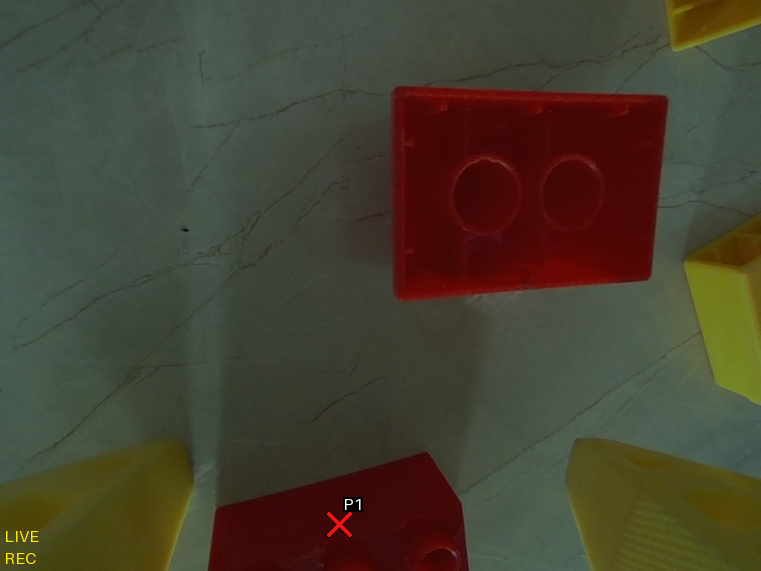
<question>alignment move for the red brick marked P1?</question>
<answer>Translate 0.7 centimetres to the left and 0.7 centimetres down.</answer>
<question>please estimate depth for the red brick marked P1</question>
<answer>8.8 centimetres.</answer>
